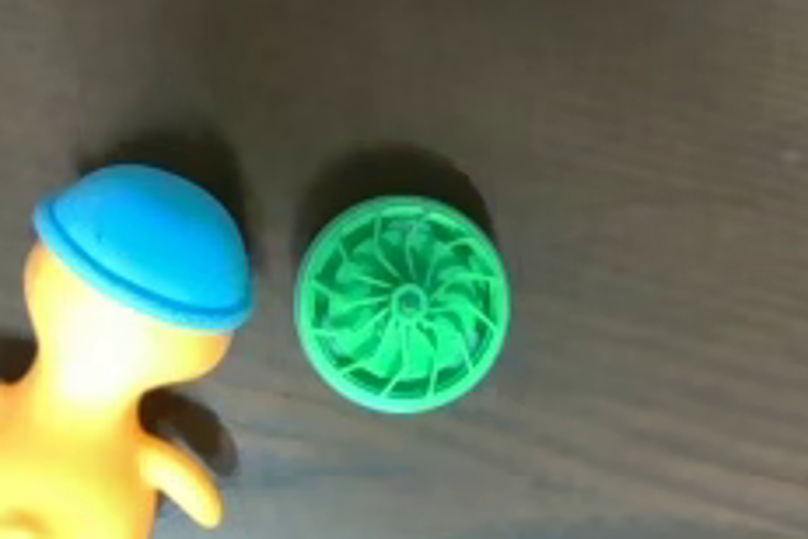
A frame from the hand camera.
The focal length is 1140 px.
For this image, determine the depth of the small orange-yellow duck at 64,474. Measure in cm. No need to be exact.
The small orange-yellow duck at 64,474 sits about 25 centimetres away.
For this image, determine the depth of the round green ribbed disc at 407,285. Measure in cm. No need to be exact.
The round green ribbed disc at 407,285 sits about 27 centimetres away.
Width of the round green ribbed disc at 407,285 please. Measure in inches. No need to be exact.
The round green ribbed disc at 407,285: about 2 inches.
